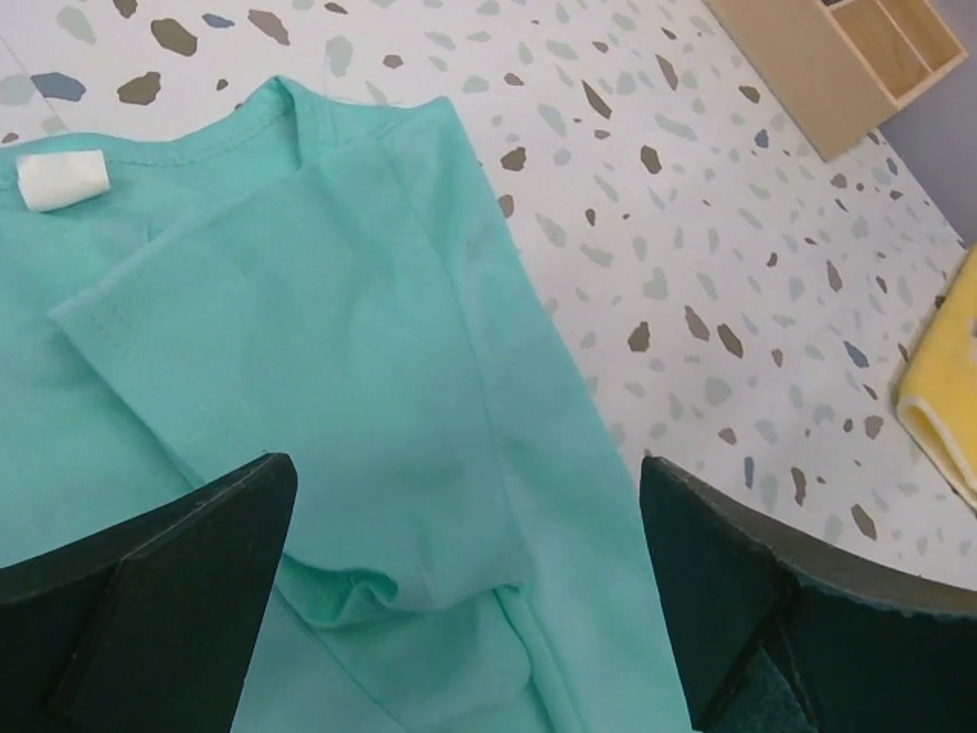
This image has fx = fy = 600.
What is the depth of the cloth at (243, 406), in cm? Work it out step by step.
Actual size ≈ 19.9 cm
Endpoints: (19, 406), (591, 406)
Apparent size = 591 − 19 = 572 px
Distance from the camera = focal length × actual size / apparent size = 600 × 19.9 / 572 = 20.9 cm
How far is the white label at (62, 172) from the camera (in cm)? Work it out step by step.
Actual size ≈ 1.7 cm
Endpoints: (61, 153), (65, 205)
Apparent size = √((65 − 61)² + (205 − 153)²) = 52 px
Distance from the camera = focal length × actual size / apparent size = 600 × 1.7 / 52 = 19.6 cm
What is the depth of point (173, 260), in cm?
19.0
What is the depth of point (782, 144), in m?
0.402
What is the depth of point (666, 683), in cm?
23.4
